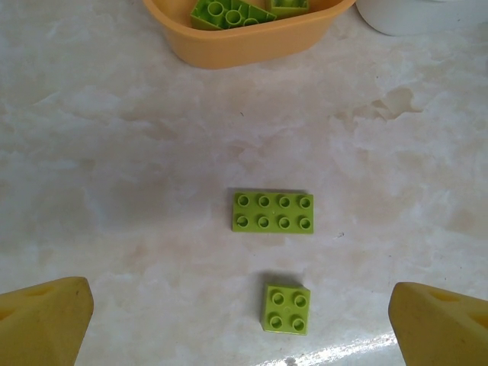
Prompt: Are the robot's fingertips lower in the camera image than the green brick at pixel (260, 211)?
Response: Yes.

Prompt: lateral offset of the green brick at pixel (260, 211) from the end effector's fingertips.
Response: Estimate: 1.5 cm to the right.

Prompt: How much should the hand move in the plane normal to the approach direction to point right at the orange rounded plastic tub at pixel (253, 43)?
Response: 0.8 cm to the right and 6.9 cm up in the gripper's frame.

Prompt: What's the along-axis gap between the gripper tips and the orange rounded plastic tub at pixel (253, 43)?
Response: The orange rounded plastic tub at pixel (253, 43): 16.9 cm.

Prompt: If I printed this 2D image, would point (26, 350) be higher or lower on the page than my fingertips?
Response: In the 2D image, point (26, 350) appears lower than the fingertips.

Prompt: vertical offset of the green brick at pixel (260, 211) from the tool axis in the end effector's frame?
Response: The up/down offset of the green brick at pixel (260, 211) from the tool axis, in the gripper's frame, is 4.8 cm down.

